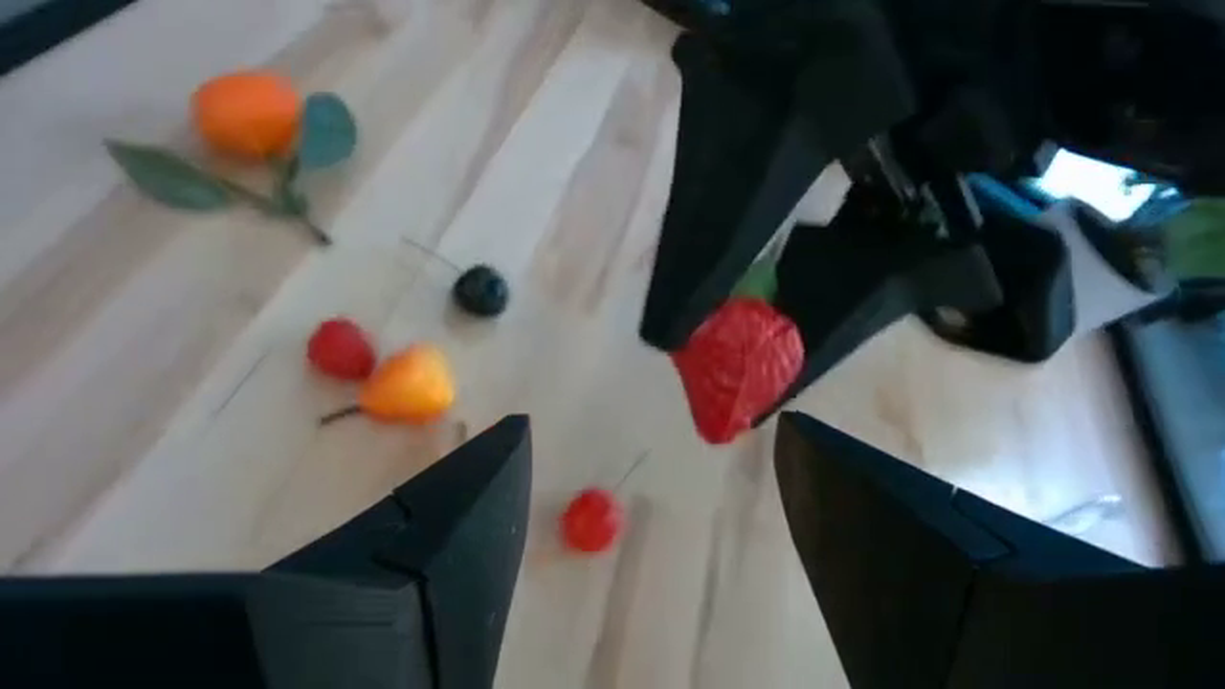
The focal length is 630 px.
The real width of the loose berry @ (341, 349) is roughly 2.6 centimeters.
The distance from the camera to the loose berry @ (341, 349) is 24.1 centimeters.
